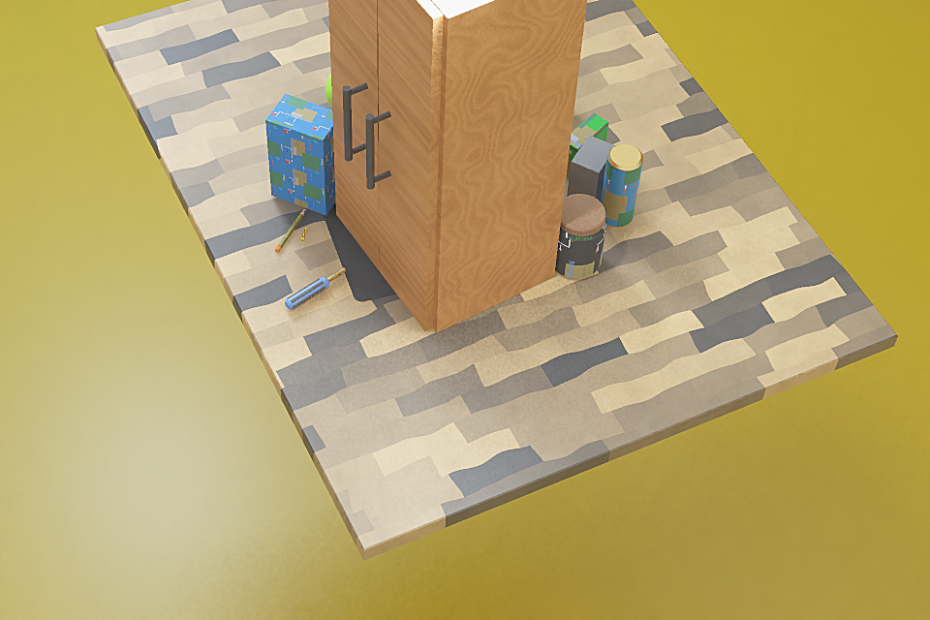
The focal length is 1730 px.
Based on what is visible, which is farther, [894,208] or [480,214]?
[894,208]

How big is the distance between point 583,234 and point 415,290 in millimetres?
255

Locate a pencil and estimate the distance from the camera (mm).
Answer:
[290,232], 2581 mm

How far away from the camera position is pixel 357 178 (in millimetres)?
2459

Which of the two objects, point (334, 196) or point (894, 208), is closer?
point (334, 196)

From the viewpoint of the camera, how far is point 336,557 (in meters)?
3.253

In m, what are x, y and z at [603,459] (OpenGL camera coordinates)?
(0.190, -0.206, -2.378)

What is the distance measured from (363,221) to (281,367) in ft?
0.821

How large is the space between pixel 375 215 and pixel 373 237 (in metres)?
0.056

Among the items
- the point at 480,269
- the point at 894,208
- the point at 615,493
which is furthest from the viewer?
the point at 894,208

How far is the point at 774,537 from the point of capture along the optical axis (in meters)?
3.314

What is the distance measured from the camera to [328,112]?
8.257 feet

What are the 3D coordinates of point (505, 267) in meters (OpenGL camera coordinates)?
(0.057, 0.060, -2.460)

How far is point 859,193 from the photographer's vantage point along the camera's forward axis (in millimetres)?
3871

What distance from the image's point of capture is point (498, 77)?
7.016 ft

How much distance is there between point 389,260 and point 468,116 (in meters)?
0.382

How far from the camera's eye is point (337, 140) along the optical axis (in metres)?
2.468

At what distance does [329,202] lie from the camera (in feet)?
8.550

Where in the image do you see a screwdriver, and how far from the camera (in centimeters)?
(310, 291), 250.0 centimeters
